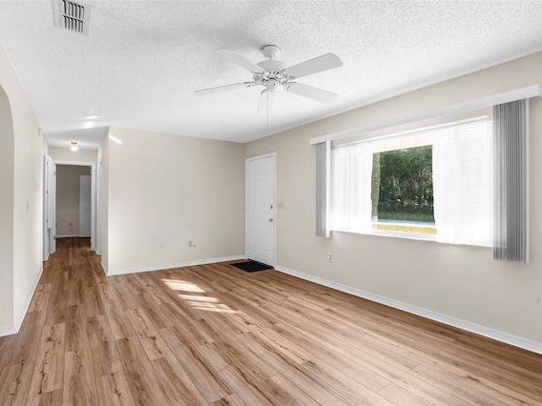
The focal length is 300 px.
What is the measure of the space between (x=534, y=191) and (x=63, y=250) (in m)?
8.68

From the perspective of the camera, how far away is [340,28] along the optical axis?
2.12 meters

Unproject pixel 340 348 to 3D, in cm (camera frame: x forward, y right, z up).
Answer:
(252, 59, -123)

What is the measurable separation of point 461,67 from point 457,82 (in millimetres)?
209

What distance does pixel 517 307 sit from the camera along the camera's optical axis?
8.21ft

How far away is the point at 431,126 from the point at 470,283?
1.61 meters

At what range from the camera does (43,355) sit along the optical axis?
7.99 ft

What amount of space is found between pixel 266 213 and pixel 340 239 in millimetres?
1916

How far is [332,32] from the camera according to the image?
2180mm

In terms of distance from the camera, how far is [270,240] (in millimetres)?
5592

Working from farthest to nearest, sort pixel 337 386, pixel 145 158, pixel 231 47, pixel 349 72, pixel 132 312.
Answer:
pixel 145 158, pixel 132 312, pixel 349 72, pixel 231 47, pixel 337 386

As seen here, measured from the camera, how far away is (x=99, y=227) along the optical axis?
6509 mm

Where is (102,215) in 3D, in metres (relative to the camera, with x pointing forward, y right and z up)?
(5.99, -3.32, -0.25)

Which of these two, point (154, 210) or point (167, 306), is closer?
point (167, 306)

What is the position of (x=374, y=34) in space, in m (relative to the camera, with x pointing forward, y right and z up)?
(2.19, 0.77, 1.25)

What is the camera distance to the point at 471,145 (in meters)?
2.78

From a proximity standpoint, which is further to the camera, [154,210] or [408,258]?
[154,210]

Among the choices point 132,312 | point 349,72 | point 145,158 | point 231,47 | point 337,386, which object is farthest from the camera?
point 145,158

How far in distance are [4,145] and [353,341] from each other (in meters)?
3.64

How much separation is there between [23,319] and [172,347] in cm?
181

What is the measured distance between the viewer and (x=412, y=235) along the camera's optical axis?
3.32 m

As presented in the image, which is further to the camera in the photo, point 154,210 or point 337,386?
point 154,210

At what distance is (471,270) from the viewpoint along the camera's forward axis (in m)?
2.79
